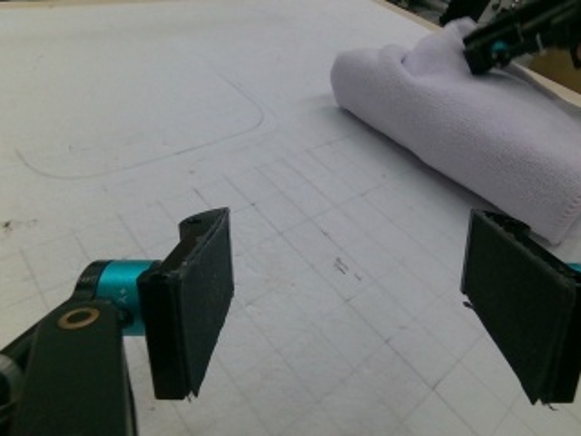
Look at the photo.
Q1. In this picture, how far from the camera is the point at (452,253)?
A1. 20.5 centimetres

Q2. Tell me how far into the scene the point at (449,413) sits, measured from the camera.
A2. 14.3 centimetres

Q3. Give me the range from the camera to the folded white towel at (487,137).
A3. 22.0 centimetres

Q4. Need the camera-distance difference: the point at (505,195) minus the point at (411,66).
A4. -4.9 centimetres

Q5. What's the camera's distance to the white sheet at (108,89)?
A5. 26.5 centimetres

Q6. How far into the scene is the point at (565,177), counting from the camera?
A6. 19.7 centimetres

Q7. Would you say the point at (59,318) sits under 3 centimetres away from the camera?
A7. no

